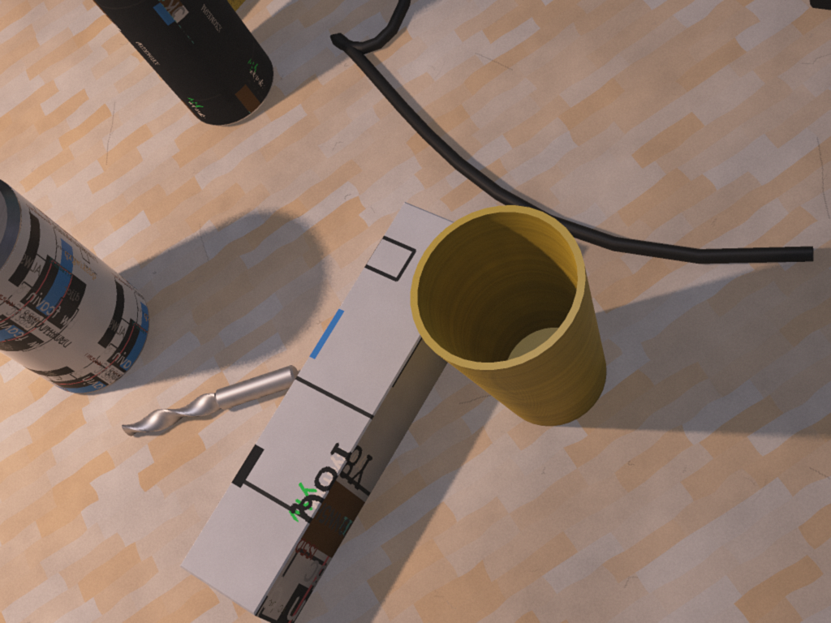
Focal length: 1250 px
How much distance separates the camera from the box at 325,438, in cm? Tell me briefly.
Maybe 55.3cm.
Quick one: depth of the cup at 512,309, in cm? Tell me briefly.
Roughly 55.9cm.
If you stretched a string from the box at 325,438 straight to the cup at 512,309, how long would it be, in cm? Tell me briefly.
Straight line: 10.1cm.
How far from the camera would you say the spot at 257,507 is, in cm? Answer in a sentence.
That's 55.0cm.
Kindly provide the distance between the spot at 437,165 and the spot at 220,96. Answer in cm. Tell me briefly.
Estimated: 12.6cm.
For the log: distance between the spot at 474,297 and the spot at 357,314, in cm? Answer in a sentence.
They're about 6.4cm apart.
